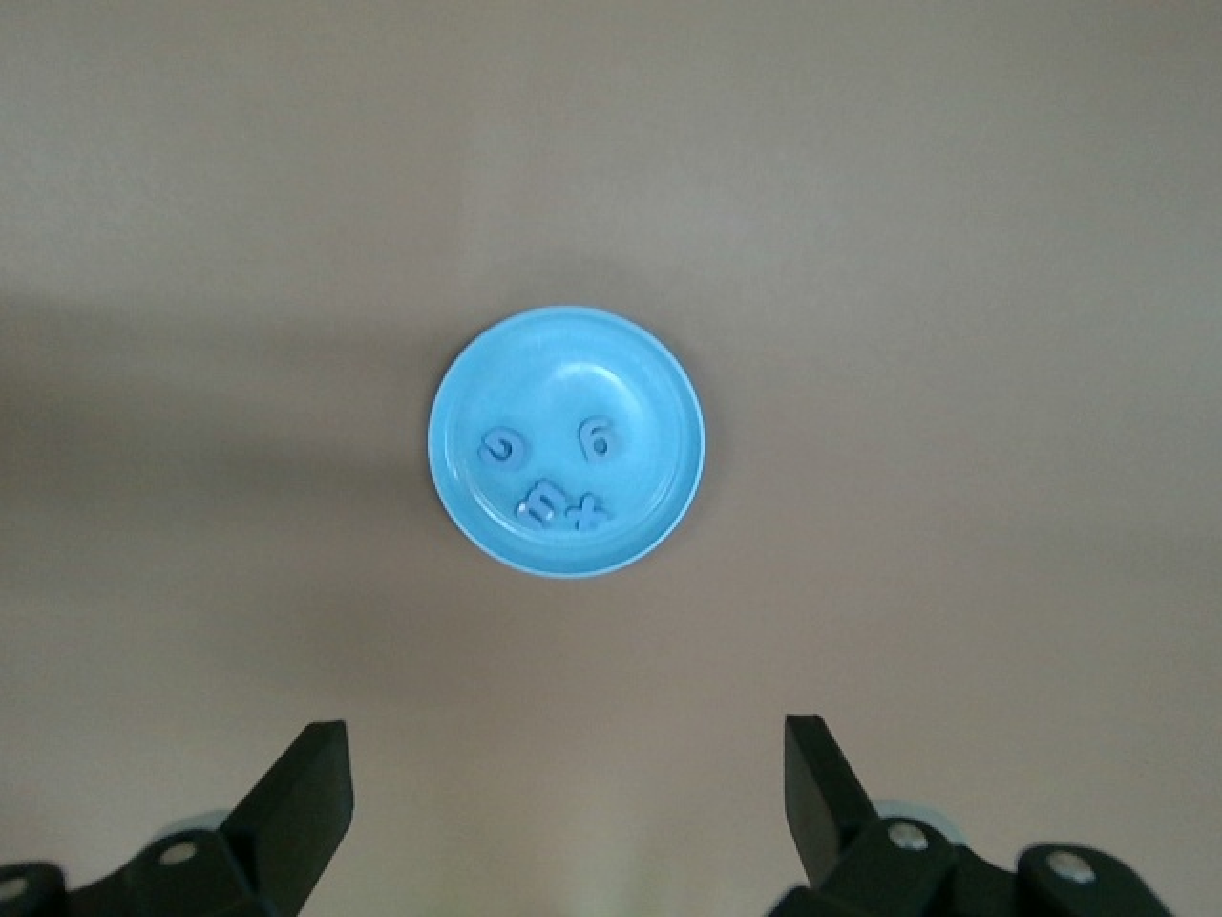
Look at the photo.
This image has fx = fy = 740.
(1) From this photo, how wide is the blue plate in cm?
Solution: 19.6
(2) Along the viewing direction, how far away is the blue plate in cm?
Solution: 54.4
